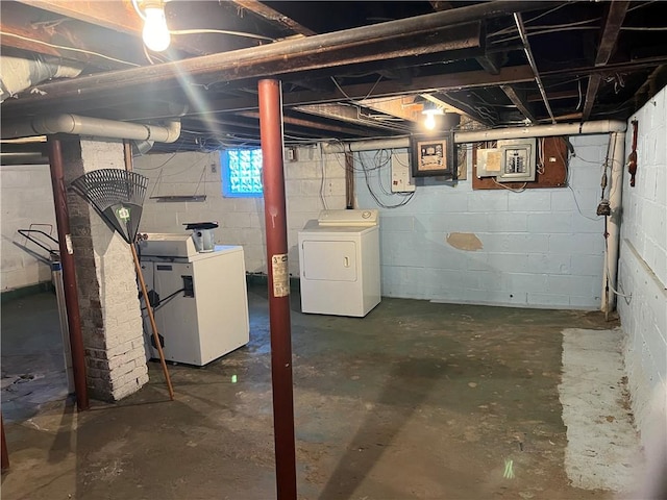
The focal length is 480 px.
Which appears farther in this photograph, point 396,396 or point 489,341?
point 489,341

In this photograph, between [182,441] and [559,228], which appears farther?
[559,228]

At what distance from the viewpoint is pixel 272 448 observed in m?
2.64

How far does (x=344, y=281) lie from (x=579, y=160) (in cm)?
264

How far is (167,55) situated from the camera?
193 cm

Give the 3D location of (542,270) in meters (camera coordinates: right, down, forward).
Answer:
(2.20, 0.21, 5.01)

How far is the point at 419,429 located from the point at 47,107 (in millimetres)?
2765

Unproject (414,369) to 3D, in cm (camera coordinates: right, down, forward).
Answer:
(62, 91, 363)

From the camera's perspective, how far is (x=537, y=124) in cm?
447

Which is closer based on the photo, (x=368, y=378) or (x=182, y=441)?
(x=182, y=441)

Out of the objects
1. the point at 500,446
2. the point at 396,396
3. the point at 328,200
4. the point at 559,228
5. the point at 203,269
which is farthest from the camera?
the point at 328,200

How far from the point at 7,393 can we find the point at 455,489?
3.26 metres

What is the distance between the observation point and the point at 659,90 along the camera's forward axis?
286 cm

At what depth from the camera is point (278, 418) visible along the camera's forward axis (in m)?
1.94

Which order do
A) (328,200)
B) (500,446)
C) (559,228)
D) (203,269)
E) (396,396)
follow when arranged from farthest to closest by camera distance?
(328,200) → (559,228) → (203,269) → (396,396) → (500,446)

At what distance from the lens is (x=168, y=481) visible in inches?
93.4

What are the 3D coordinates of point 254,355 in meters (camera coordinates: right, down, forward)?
(-0.67, 0.90, 4.05)

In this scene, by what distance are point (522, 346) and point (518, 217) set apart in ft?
5.30

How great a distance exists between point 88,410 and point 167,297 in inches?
39.5

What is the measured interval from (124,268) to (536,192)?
3.97m

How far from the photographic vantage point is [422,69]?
8.23 ft

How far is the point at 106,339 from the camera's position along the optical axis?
3.23 metres

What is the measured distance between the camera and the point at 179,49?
180 centimetres
